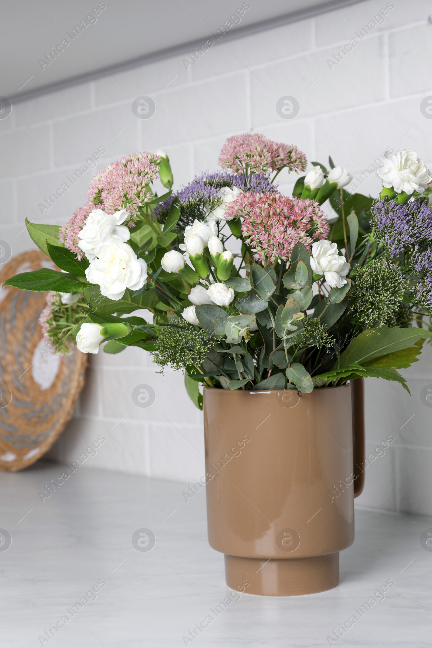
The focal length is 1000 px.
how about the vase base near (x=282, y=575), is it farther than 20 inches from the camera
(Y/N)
Y

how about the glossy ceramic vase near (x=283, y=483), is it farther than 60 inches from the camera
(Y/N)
N

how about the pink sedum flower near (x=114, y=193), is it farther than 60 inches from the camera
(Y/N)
N

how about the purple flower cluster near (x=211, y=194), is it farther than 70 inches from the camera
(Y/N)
N

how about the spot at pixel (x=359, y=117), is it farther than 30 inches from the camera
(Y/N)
Y

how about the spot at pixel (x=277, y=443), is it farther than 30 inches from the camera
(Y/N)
Y

